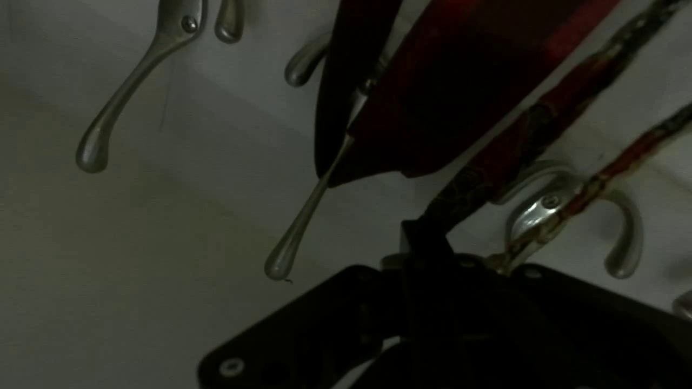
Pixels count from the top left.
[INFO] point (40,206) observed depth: 19.0cm
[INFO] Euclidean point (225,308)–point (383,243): 8.6cm
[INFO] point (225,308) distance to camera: 19.4cm
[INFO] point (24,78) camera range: 21.7cm
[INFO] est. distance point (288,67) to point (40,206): 14.0cm
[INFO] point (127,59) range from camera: 19.5cm
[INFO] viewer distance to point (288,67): 15.5cm
